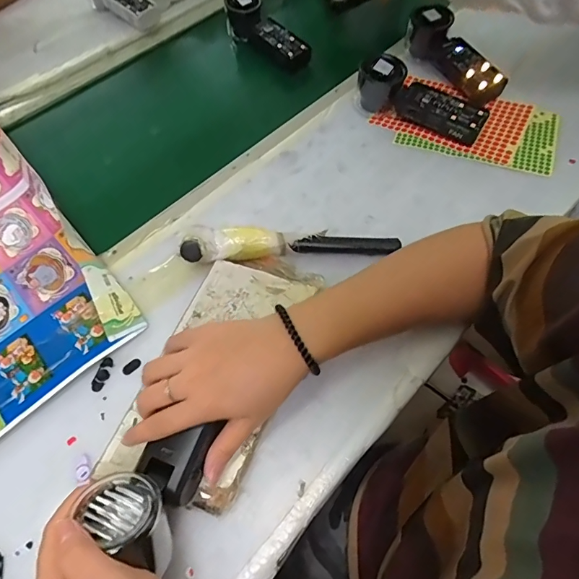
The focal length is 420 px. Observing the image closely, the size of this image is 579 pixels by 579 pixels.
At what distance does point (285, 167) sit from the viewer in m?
0.51

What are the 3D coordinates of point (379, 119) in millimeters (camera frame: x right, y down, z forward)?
(119, -224, 548)

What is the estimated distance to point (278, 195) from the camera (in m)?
0.50

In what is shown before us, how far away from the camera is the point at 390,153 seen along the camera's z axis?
0.53 metres

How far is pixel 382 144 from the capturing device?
0.52 metres

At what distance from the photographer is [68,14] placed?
2.433 ft

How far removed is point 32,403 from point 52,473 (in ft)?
0.21

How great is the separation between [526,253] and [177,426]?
27.5 centimetres

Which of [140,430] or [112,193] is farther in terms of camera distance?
[112,193]

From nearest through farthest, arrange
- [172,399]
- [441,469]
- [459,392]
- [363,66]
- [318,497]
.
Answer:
[172,399] → [318,497] → [441,469] → [363,66] → [459,392]

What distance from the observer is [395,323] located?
1.069ft

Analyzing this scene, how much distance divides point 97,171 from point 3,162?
12.7cm

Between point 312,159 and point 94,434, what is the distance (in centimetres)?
38.0

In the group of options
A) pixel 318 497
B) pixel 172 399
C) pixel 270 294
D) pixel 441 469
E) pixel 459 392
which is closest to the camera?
pixel 172 399

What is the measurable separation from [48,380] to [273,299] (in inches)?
8.64

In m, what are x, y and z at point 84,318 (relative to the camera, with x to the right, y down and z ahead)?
(-0.205, 0.029, 0.415)

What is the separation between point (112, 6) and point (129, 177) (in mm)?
370

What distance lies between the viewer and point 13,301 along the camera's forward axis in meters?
0.45

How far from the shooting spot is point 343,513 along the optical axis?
46.3cm

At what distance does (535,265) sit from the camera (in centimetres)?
28.6

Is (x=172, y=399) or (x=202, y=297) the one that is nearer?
(x=172, y=399)

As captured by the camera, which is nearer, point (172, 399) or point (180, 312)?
point (172, 399)

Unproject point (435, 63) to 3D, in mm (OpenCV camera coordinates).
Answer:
(204, -316, 579)
